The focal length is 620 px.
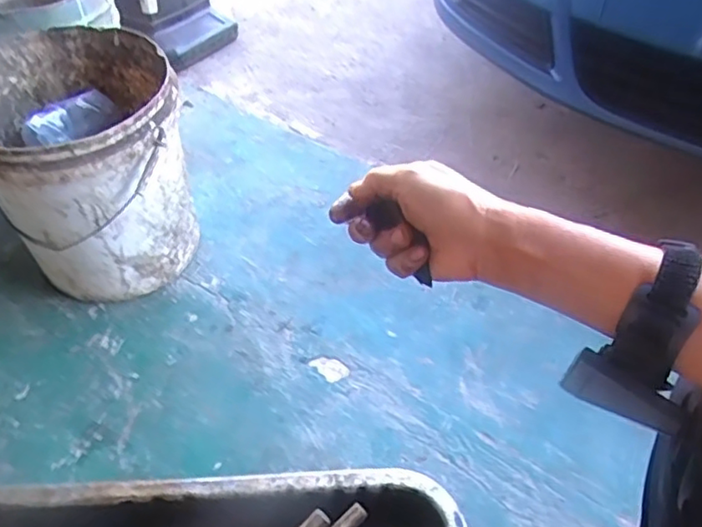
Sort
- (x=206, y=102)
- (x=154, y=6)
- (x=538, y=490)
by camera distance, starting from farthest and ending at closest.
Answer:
1. (x=154, y=6)
2. (x=206, y=102)
3. (x=538, y=490)

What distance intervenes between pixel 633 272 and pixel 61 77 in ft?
2.87

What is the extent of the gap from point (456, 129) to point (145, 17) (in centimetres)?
80.2

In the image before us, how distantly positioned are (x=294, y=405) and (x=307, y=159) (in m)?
0.51

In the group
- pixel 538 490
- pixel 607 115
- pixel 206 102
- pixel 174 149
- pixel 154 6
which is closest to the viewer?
pixel 538 490

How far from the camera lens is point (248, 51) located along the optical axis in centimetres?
161.6

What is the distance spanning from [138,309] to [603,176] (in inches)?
44.61

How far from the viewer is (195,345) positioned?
0.92m

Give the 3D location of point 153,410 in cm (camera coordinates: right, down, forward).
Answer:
(-26.4, 19.6, 84.0)

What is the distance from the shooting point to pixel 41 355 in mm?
889

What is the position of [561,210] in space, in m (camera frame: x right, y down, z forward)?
(0.517, -0.132, 1.500)

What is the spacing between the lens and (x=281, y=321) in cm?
93.4

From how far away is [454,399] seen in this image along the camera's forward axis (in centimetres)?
85.9

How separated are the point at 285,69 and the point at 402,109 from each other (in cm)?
32.2

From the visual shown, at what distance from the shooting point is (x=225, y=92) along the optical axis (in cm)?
149.6

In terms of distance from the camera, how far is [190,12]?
151.4 cm

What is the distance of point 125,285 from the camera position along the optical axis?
0.94m

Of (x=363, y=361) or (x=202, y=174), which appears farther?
(x=202, y=174)

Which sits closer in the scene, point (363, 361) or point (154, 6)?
point (363, 361)

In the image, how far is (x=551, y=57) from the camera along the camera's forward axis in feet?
3.74

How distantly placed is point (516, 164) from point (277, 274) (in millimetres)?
680

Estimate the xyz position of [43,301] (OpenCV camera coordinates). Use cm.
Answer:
(-46.0, 5.7, 94.3)

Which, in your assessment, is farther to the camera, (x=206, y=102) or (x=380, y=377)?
(x=206, y=102)
